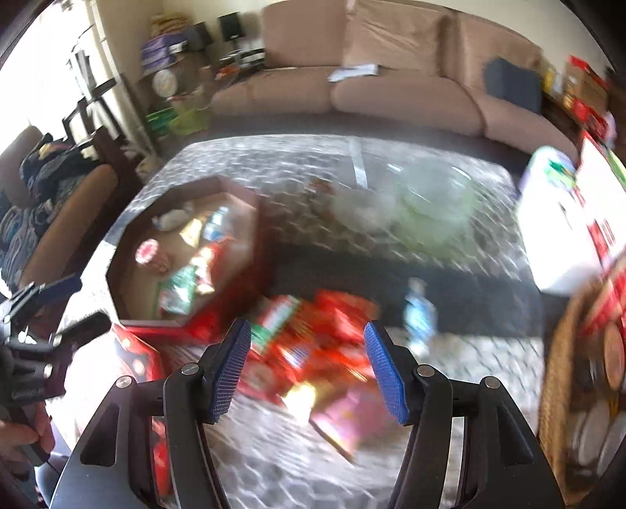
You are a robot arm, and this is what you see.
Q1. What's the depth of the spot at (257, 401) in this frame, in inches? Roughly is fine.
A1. 9 in

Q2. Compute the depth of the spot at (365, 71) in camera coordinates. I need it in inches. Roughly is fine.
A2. 32 in

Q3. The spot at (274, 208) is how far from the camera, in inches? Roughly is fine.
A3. 15 in

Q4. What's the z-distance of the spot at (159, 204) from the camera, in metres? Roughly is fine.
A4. 0.36 m

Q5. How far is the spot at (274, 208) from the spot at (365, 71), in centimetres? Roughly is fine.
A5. 94 cm

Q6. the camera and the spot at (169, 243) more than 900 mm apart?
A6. No

